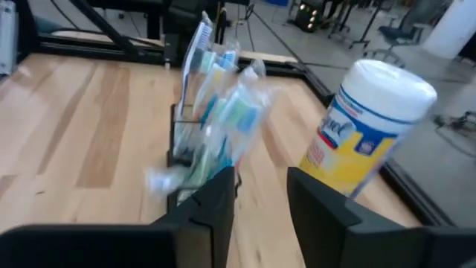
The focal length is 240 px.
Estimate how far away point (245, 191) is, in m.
0.382
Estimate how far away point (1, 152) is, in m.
0.341
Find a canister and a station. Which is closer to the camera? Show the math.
Canister: at (364, 126), depth ≈ 30.0 cm
Station: at (176, 141), depth ≈ 34.2 cm
Compare the depths: 30.0 < 34.2
Closer: canister
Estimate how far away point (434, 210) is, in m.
0.429
